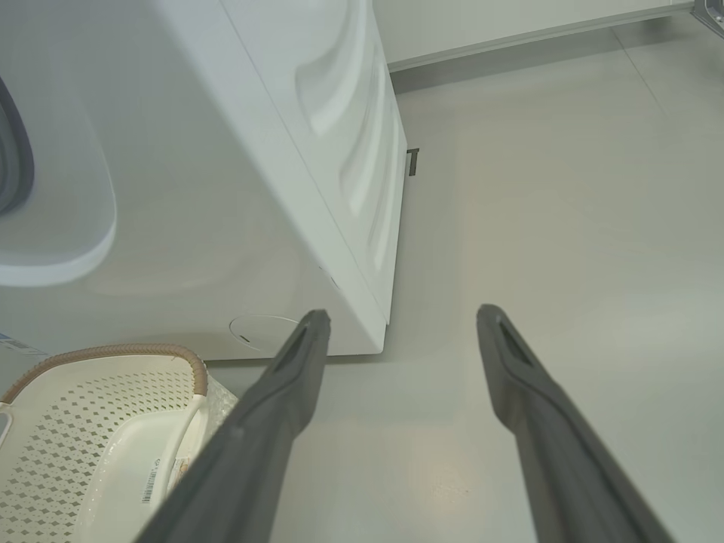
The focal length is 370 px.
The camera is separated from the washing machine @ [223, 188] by 10 in.
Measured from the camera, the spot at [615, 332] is 16 in away.
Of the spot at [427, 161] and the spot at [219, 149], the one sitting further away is the spot at [427, 161].
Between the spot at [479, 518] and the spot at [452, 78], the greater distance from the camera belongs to the spot at [452, 78].
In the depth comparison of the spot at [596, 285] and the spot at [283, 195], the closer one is the spot at [283, 195].
